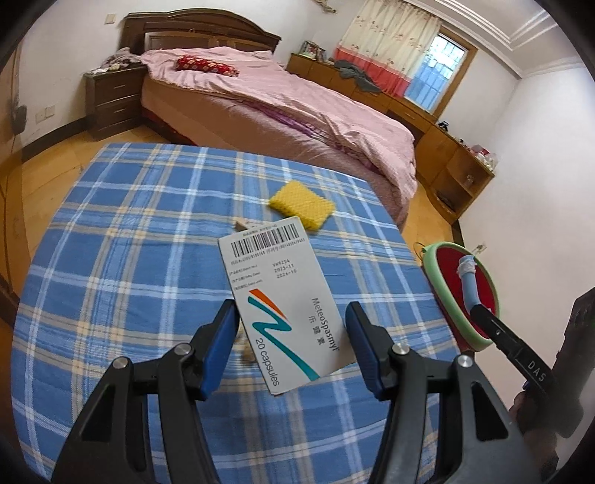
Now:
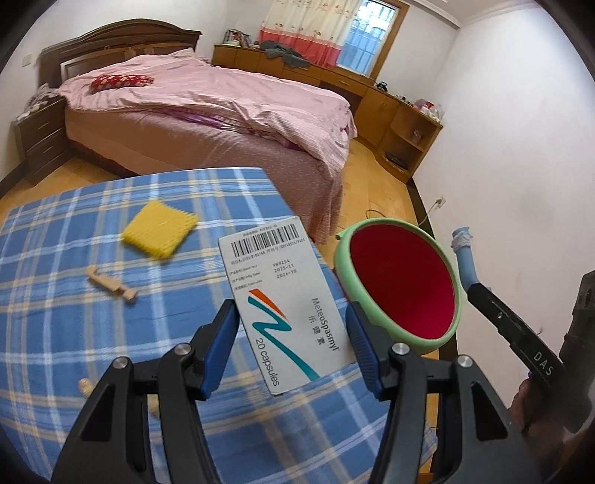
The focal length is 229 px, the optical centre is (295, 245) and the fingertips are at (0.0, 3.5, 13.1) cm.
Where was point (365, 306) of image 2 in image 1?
[448, 309]
